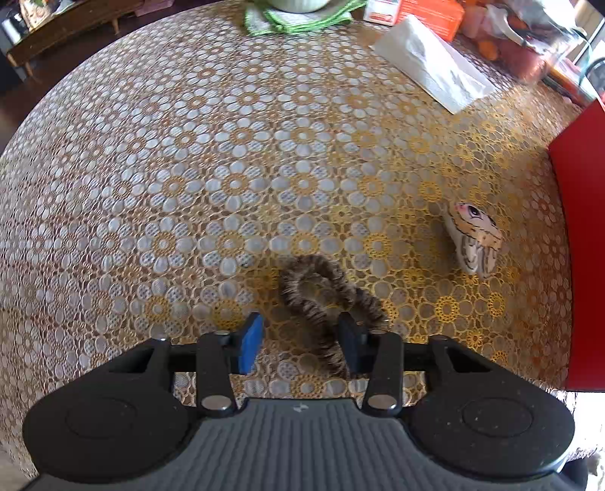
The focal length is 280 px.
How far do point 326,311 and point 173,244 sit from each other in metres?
0.111

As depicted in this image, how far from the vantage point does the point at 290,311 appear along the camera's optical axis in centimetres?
17.1

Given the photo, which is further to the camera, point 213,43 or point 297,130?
point 213,43

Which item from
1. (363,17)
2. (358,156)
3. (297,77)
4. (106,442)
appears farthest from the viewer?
(363,17)

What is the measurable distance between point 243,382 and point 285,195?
0.126 metres

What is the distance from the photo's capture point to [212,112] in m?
0.216

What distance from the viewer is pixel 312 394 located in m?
0.157

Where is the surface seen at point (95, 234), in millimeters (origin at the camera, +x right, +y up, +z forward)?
(-161, 14, 181)

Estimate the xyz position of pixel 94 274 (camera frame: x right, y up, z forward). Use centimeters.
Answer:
(-15.4, -1.7, 17.2)

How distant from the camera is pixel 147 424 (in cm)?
4.7

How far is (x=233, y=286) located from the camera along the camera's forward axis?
0.174m

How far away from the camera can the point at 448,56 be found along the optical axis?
0.773ft

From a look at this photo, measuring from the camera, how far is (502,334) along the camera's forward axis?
167mm

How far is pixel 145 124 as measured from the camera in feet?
0.699

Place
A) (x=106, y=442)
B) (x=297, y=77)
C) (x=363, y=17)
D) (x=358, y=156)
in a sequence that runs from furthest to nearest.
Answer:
(x=363, y=17) → (x=297, y=77) → (x=358, y=156) → (x=106, y=442)

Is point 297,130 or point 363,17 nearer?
point 297,130

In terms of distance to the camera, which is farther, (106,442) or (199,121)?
(199,121)

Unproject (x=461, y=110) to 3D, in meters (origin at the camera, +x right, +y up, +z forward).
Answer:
(0.168, 0.147, 0.231)

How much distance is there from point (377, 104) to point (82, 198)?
27.5 centimetres

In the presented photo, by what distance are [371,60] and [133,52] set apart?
0.988 ft

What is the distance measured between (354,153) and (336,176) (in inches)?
1.06

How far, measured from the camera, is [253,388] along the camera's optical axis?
156 millimetres

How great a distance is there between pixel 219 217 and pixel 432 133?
19.3cm
